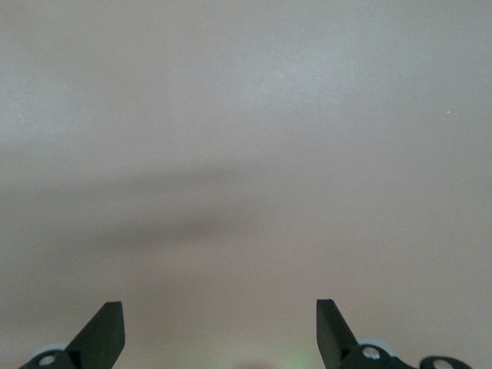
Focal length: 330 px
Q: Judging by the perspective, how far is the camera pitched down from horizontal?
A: 78 deg
